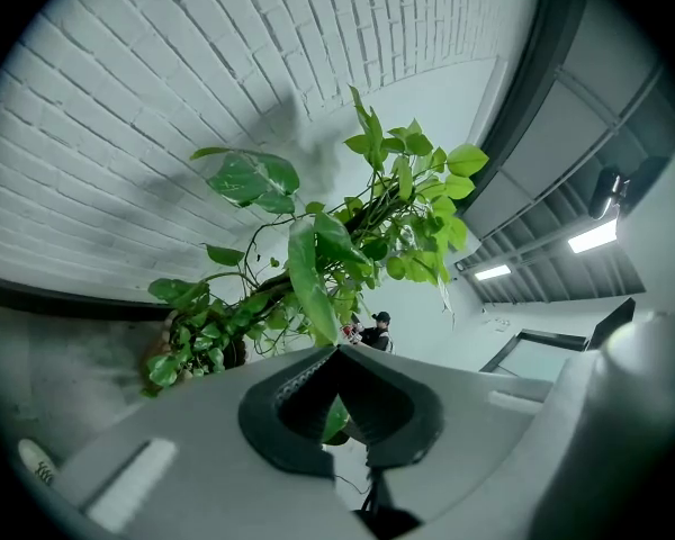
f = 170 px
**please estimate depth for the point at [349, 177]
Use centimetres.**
Around 77.2 centimetres.

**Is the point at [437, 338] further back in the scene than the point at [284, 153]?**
yes

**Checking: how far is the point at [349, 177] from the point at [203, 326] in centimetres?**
It comes to 85.3 centimetres.

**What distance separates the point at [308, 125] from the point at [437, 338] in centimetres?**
Approximately 469.3 centimetres.

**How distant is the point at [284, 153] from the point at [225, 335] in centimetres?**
Around 64.6 centimetres, point to point.

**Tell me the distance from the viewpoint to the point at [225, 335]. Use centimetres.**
Estimated at 48.9 centimetres.

